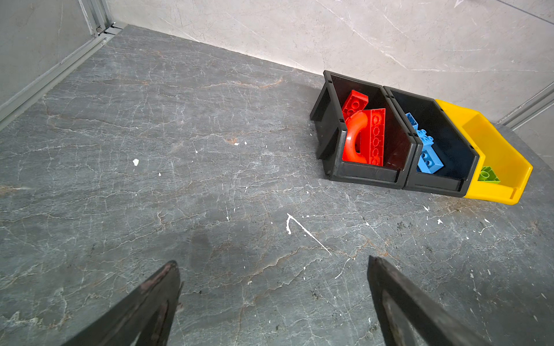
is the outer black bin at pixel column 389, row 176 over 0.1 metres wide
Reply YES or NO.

YES

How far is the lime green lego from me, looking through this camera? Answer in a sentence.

The camera is separated from the lime green lego by 0.346 metres.

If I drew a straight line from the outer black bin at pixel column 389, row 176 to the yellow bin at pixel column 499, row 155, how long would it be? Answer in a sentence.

In the real scene, the outer black bin at pixel column 389, row 176 and the yellow bin at pixel column 499, row 155 are separated by 0.271 metres, point to point.

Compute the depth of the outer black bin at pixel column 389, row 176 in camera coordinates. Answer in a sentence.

The camera's distance to the outer black bin at pixel column 389, row 176 comes out to 0.285 metres.

